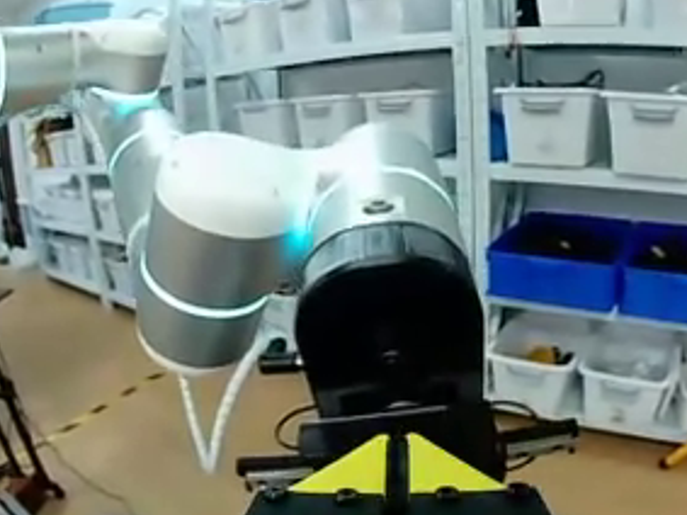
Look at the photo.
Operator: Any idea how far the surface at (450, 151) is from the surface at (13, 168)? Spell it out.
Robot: Four hundred ninety-two centimetres
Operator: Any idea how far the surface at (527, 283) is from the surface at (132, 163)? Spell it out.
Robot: One hundred twenty-nine centimetres
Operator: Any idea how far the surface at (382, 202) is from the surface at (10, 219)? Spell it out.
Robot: Five hundred sixty-five centimetres
